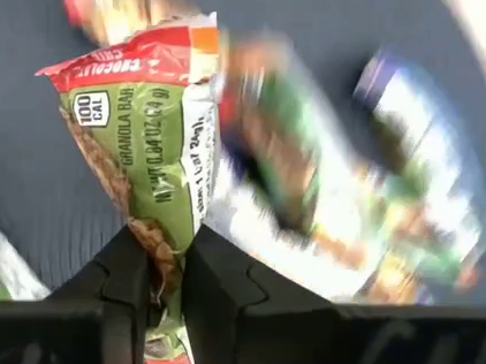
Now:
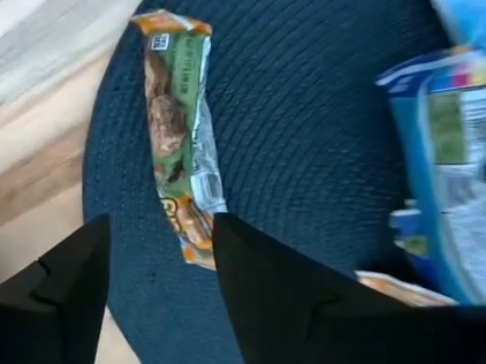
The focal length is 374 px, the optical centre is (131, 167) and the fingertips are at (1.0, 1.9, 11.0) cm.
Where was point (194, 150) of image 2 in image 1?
[4, 281]
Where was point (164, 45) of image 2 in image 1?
out of view
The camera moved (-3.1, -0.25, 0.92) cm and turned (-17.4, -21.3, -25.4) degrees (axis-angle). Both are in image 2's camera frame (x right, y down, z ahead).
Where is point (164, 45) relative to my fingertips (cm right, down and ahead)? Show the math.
Match in image 1: out of view, so can't triangulate
Depth ~ 16.6 cm
Right of the camera = (x - centre x) * depth / focal length = (164 - 131) * 16.6 / 374 = 1.5 cm
Down from the camera = (y - centre y) * depth / focal length = (45 - 167) * 16.6 / 374 = -5.4 cm
From the fingertips = (right, down, depth) - fingertips = (1.5, -5.4, 16.6) - (1.0, 1.9, 11.0) = (0.5, -7.3, 5.6) cm
Would the fingertips close on that exact spot? no
